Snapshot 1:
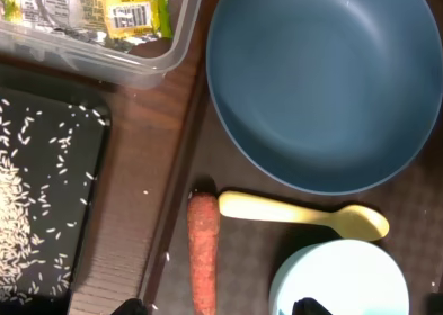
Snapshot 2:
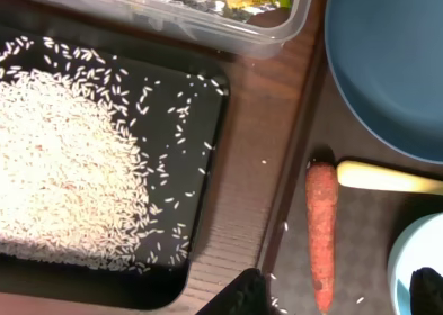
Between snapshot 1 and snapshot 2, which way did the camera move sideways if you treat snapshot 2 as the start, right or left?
Right.
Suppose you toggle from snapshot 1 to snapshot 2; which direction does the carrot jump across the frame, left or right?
Right.
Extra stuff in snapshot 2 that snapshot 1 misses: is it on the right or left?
Left.
